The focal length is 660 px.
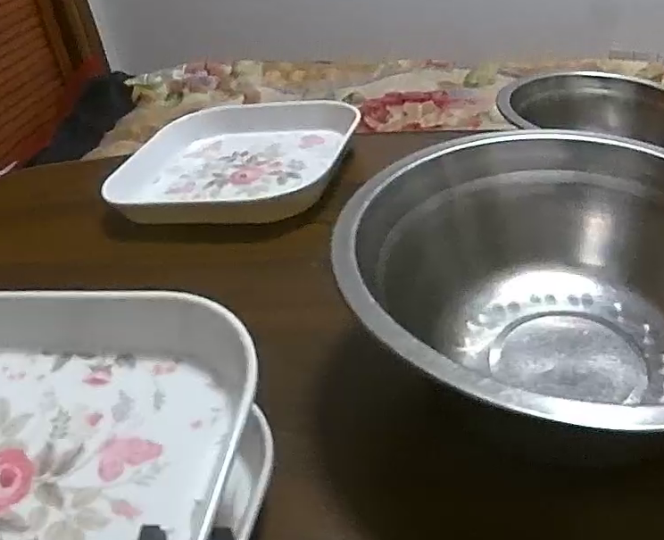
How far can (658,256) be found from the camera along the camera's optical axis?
257 millimetres

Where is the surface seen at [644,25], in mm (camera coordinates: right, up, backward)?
(1032, 813, -1873)

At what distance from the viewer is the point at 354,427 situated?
232mm

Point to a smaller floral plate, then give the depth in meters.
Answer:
[235,174], 0.417 meters

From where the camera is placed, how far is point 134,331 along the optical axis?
20.8cm

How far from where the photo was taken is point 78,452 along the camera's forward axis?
0.180 meters

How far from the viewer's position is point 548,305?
27.0 cm

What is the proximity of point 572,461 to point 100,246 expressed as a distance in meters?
0.290

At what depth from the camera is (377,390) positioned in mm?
246

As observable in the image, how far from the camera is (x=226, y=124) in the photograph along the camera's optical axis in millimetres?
479

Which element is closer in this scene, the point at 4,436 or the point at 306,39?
the point at 4,436

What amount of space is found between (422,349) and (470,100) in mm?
1165

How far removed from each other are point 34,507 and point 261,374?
0.371 feet

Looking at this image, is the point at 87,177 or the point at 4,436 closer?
the point at 4,436

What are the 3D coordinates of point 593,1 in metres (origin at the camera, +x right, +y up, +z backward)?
(0.857, 0.870, -1.882)

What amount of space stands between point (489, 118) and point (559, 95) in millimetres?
803

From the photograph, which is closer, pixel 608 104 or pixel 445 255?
pixel 445 255

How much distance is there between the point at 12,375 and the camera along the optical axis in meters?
0.208

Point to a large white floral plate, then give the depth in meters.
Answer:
(21, 463), 0.178 meters
